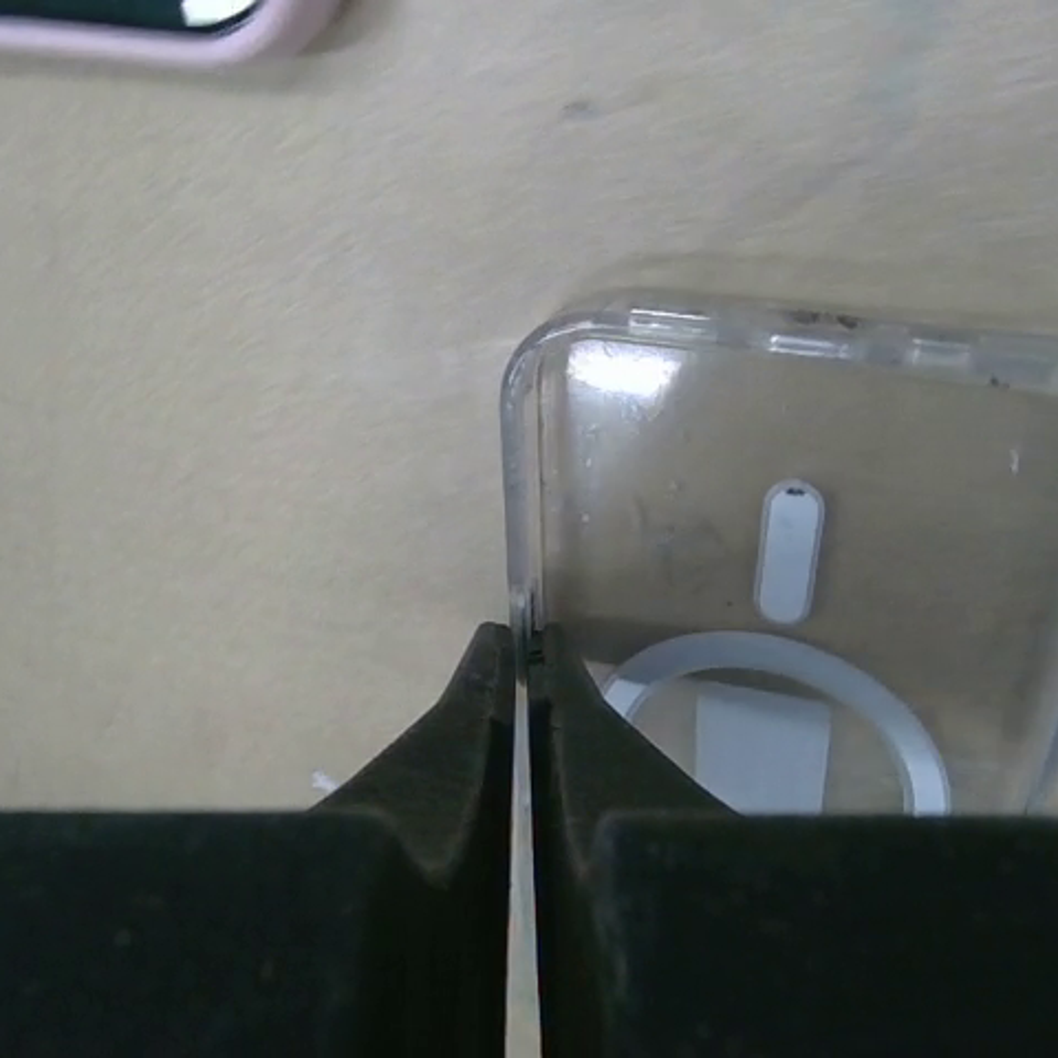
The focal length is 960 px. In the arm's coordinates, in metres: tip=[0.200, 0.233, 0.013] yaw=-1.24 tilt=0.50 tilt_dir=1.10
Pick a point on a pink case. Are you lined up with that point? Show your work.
Pink case: pixel (155, 54)
Where the gripper would land: (535, 623)
Error right in the image ≈ -0.042 m
Error up in the image ≈ 0.082 m
Image right, in the arm's axes = (cos(yaw), sin(yaw)) = (cos(-1.24), sin(-1.24)) = (0.325, -0.946)
Image up, in the arm's axes = (-sin(yaw), cos(yaw)) = (0.946, 0.325)
Move = error right × image right + error up × image up = -0.042 × (0.325, -0.946) + 0.082 × (0.946, 0.325) = (0.064, 0.066) m
Goal = tip + move = (0.200, 0.233) + (0.064, 0.066) = (0.264, 0.299) m
Length of the move = √(0.064² + 0.066²) = 0.092 m
Lined up (within 0.02 m)? 0.092 ≥ 0.02, so no
